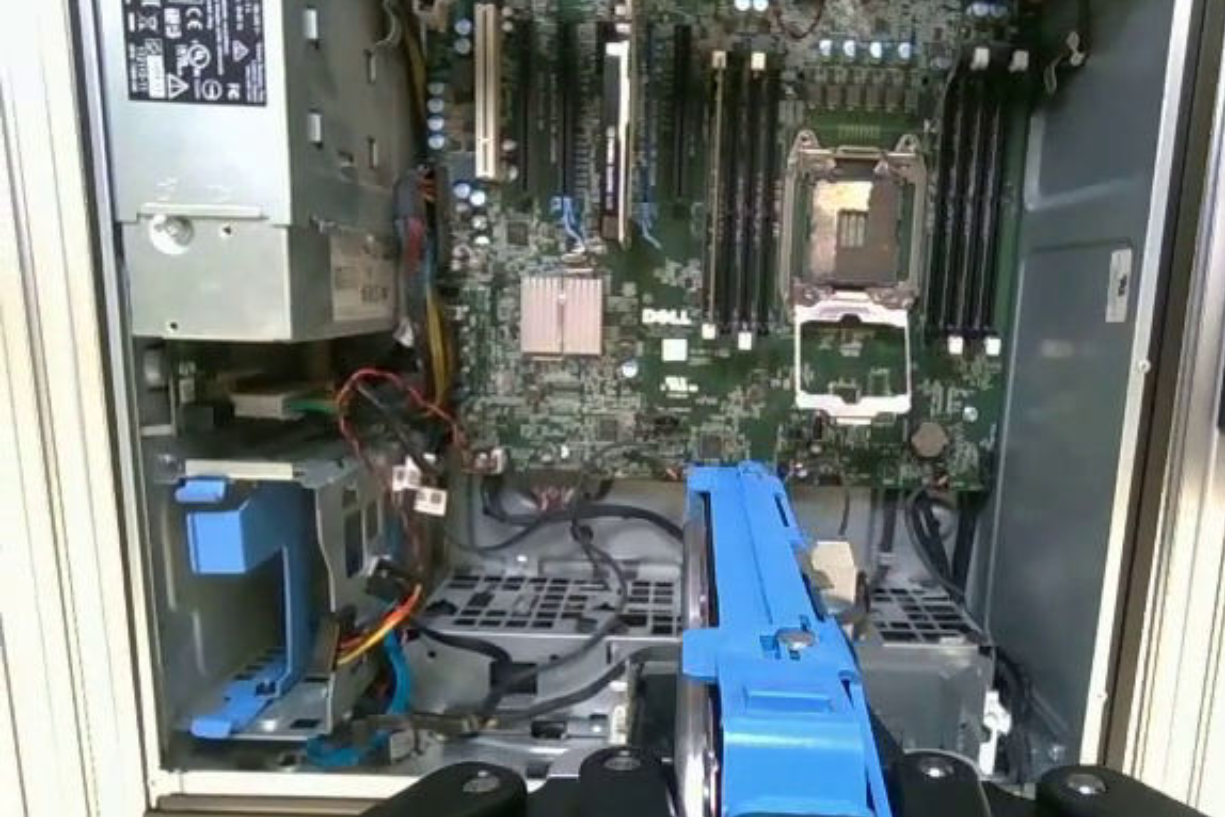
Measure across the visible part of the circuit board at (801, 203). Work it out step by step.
Physical size ≈ 31.5 cm
Opposite edges: (442, 188), (1014, 213)
Size in pixels = √((1014 − 442)² + (213 − 188)²) = 573 px
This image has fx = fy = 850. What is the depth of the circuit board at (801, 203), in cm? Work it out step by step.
Depth = focal length × physical size / size in pixels = 850 × 31.5 / 573 = 46.7 cm
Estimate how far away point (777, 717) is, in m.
0.10
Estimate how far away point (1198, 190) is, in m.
0.33
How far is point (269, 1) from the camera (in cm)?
30.5
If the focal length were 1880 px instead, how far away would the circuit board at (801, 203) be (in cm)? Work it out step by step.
Depth = focal length × physical size / size in pixels = 1880 × 31.5 / 573 = 103.4 cm
